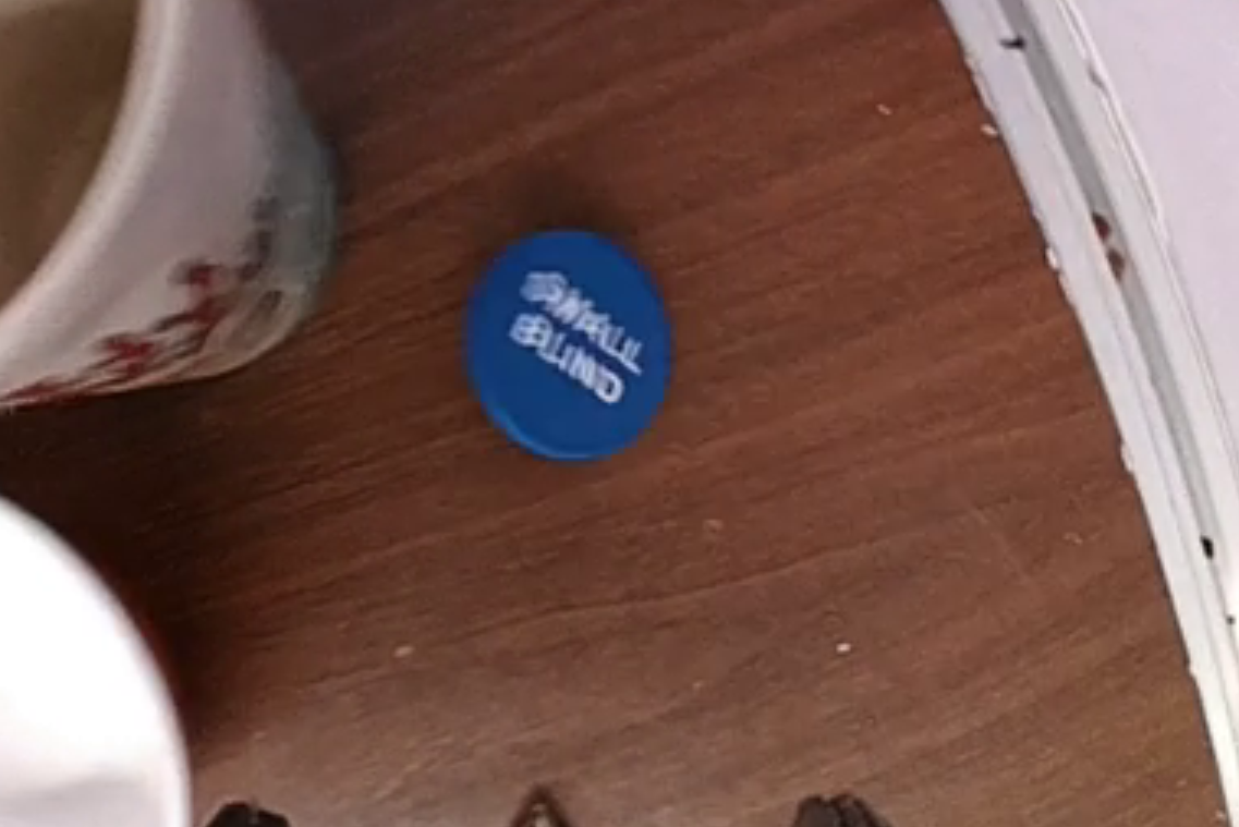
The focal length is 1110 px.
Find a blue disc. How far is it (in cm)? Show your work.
Position in the image: (567, 338)
Opposite edges: (567, 233), (567, 459)
Span in pixels = 459 - 233 = 226 px
Physical span ≈ 4.7 cm
Distance = focal length * physical span / span in pixels = 1110 * 4.7 / 226 = 23.1 cm
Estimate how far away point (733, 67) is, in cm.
25.0
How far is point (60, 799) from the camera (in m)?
0.199
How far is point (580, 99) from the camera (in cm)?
25.1
